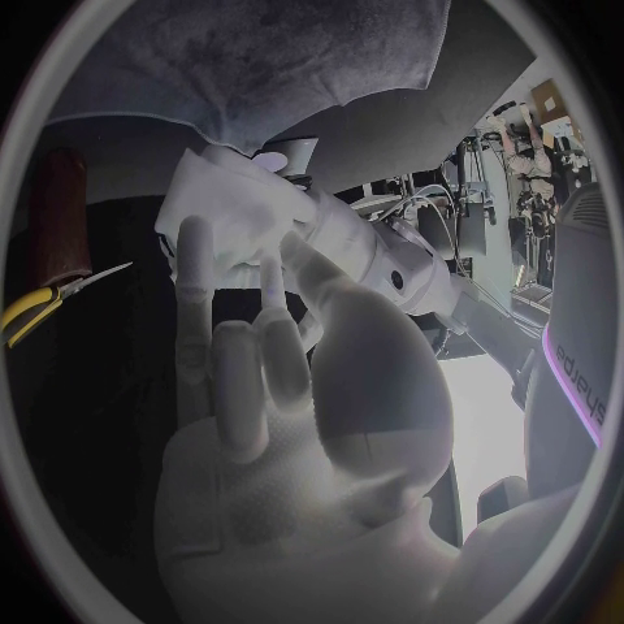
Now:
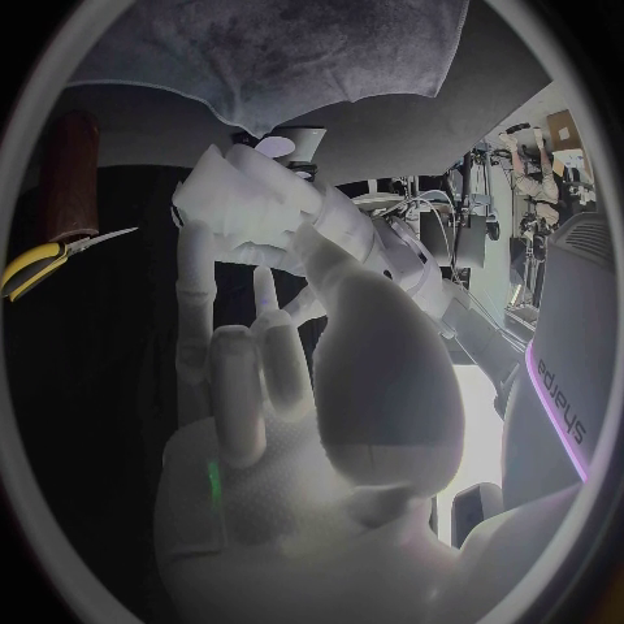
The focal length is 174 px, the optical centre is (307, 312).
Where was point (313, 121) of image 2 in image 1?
[304, 131]
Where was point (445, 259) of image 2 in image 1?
[449, 252]
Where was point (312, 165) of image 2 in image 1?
[307, 177]
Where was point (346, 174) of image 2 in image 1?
[341, 181]
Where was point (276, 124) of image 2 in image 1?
[266, 139]
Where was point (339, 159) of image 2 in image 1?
[334, 167]
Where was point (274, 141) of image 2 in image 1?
[267, 157]
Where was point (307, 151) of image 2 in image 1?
[300, 163]
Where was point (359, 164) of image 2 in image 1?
[354, 169]
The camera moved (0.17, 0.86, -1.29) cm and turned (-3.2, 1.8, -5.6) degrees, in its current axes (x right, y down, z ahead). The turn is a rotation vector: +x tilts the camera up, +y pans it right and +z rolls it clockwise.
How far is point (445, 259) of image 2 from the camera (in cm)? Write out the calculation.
Match in image 1: (449, 252)
Lens distortion: too large to triangulate
Depth ≈ 106.6 cm
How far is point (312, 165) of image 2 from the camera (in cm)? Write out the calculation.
Match in image 1: (307, 177)
Lens distortion: too large to triangulate
Depth ≈ 41.9 cm
